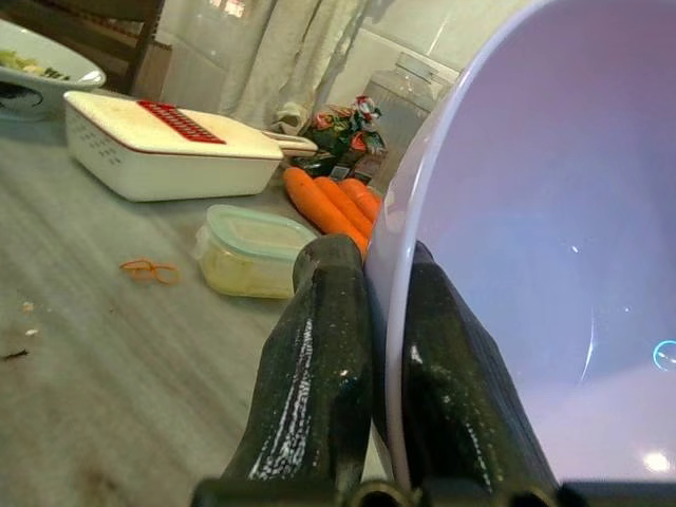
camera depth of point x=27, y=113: 39.6 cm
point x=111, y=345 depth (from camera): 22.2 cm
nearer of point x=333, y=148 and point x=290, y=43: point x=333, y=148
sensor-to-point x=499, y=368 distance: 6.0 cm
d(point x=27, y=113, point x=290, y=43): 57.2 cm
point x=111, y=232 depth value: 30.9 cm
